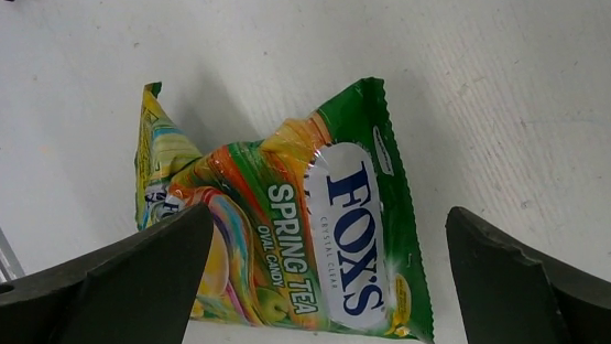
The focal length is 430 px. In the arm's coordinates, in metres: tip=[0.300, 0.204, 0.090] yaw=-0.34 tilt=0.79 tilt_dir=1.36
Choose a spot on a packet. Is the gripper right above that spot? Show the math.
Packet: pixel (315, 250)
Where the gripper would land: (339, 201)
Error right in the picture ~ -0.011 m
Error up in the picture ~ -0.023 m
Picture right, in the arm's axes = (cos(yaw), sin(yaw)) = (cos(-0.34), sin(-0.34)) = (0.943, -0.333)
Picture up, in the arm's axes = (-sin(yaw), cos(yaw)) = (0.333, 0.943)
Move = error right * picture right + error up * picture up = -0.011 * (0.943, -0.333) + (-0.023) * (0.333, 0.943) = (-0.018, -0.018) m
Target = tip + move = (0.300, 0.204) + (-0.018, -0.018) = (0.282, 0.186) m
Length of the move = sqrt((-0.018)**2 + (-0.018)**2) = 0.025 m
Lined up (within 0.02 m)? 0.025 >= 0.02, so no
